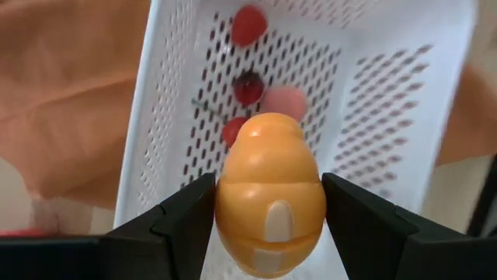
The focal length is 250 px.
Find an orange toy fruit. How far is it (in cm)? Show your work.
Location: (269, 194)
Edge pixels: (216, 195), (324, 195)
Size in pixels = 324 - 216 = 108 px
True size ~ 4.0 cm
Depth = focal length * true size / size in pixels = 250 * 4.0 / 108 = 9.3 cm
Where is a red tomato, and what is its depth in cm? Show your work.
Location: (231, 127)
Edge pixels: (225, 141), (238, 117)
Size in pixels = sqrt((238 - 225)**2 + (141 - 117)**2) = 27 px
True size ~ 2.0 cm
Depth = focal length * true size / size in pixels = 250 * 2.0 / 27 = 18.5 cm
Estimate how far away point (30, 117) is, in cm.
15.5
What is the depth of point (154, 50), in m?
0.103
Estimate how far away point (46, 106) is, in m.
0.159
